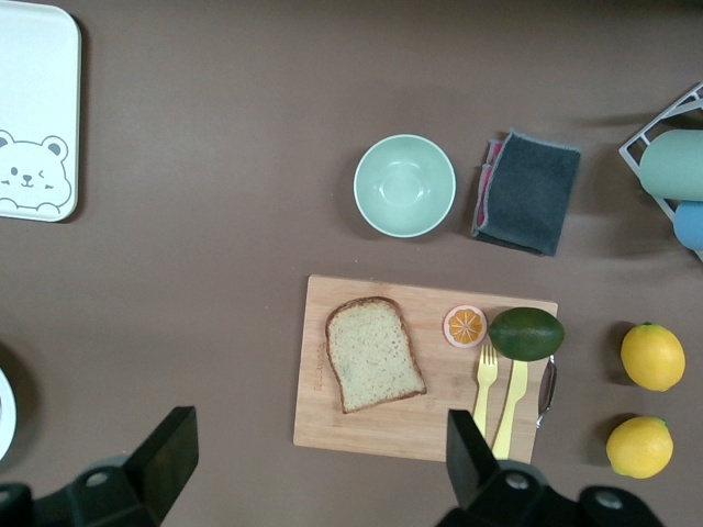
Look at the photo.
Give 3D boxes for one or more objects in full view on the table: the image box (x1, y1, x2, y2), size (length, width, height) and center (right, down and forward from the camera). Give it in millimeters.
1. yellow lemon: [621, 323, 685, 392]; [80, 61, 59]; [381, 118, 544] mm
2. yellow lemon: [606, 416, 673, 479]; [69, 66, 60]; [372, 236, 556] mm
3. dark blue cloth: [472, 131, 581, 256]; [141, 116, 34]; [221, -90, 539] mm
4. mint green bowl: [354, 134, 456, 237]; [120, 120, 43]; [65, -97, 538] mm

